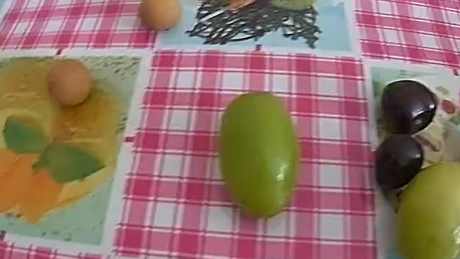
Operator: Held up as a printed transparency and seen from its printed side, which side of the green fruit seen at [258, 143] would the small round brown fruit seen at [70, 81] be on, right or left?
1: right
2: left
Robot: 2
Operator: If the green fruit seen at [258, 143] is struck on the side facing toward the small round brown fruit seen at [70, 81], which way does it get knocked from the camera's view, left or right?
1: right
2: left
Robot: 1
